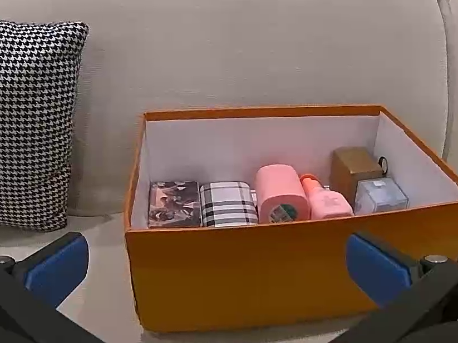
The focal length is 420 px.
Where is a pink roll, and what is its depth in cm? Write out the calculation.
Location: (281, 193)
Endpoints: (256, 196), (304, 190)
Size in pixels = √((304 − 256)² + (196 − 190)²) = 48 px
True size ≈ 4.9 cm
Depth = focal length × true size / size in pixels = 420 × 4.9 / 48 = 42.9 cm
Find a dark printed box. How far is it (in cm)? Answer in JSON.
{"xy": [175, 204], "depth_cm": 45.0}
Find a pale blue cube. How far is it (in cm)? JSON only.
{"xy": [381, 195], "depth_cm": 42.0}
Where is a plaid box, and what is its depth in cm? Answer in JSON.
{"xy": [228, 204], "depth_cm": 45.3}
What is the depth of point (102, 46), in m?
0.465
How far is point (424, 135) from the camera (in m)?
0.514
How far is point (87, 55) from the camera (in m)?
0.464
